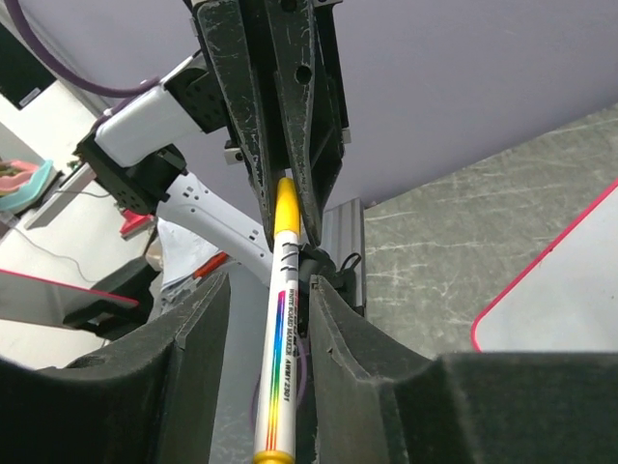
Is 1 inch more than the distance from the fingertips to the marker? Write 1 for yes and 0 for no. 0
